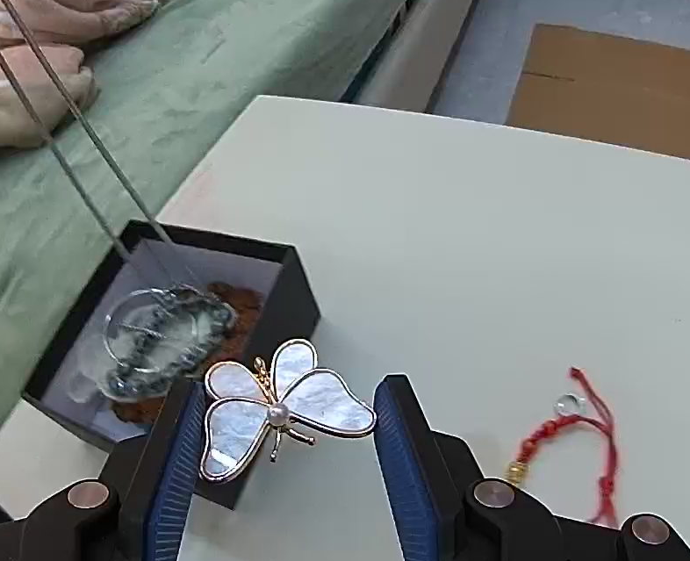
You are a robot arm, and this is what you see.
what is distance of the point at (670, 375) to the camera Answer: 22.3 cm
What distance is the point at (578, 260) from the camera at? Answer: 27.3 cm
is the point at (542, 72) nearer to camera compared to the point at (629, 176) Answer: no
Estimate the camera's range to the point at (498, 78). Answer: 109.3 cm
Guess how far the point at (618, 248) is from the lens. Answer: 27.1 cm
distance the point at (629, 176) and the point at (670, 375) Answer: 13.3 cm
